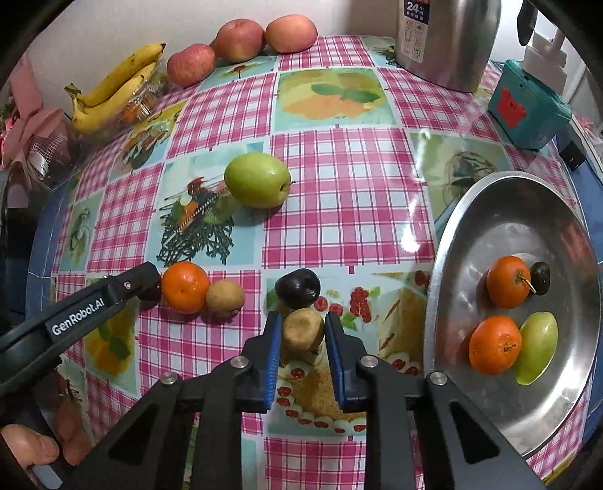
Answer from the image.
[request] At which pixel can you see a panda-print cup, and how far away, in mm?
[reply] can't see any panda-print cup
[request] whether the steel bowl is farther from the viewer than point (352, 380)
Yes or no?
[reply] yes
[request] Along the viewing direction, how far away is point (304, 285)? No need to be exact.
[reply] 128 millimeters
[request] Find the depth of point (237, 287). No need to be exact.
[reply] 140 millimeters
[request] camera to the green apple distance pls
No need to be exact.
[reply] 140 millimeters
